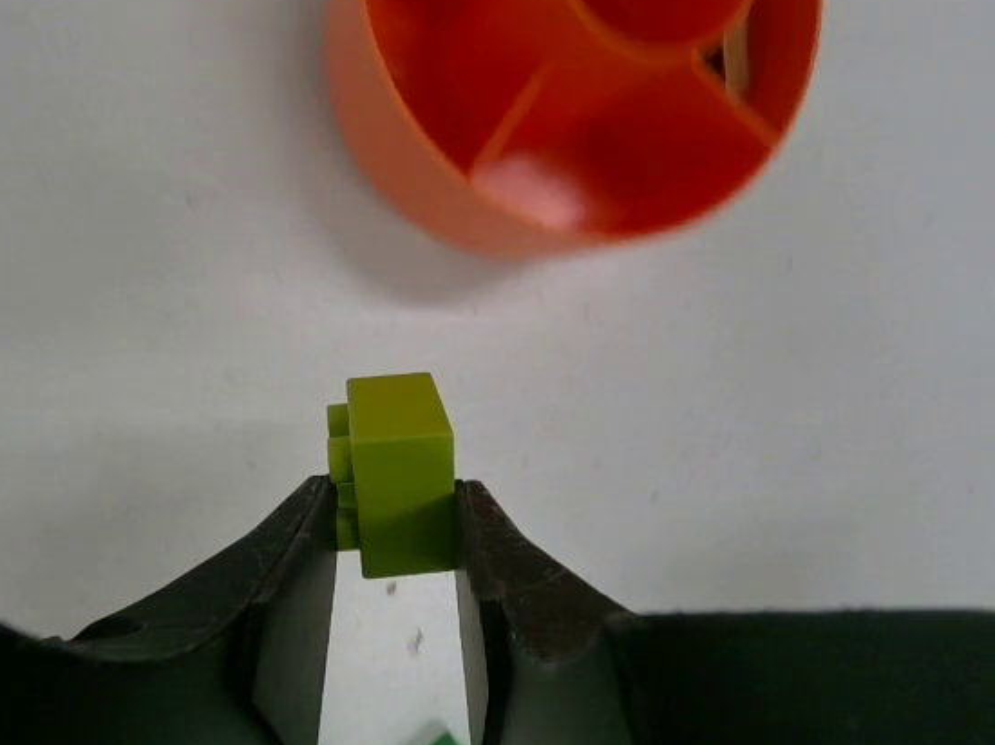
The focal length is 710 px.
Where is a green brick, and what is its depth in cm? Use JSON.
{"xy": [393, 452], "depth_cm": 13.2}
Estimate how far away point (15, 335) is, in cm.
25.3
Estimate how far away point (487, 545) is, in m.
0.10
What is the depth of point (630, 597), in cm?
33.3
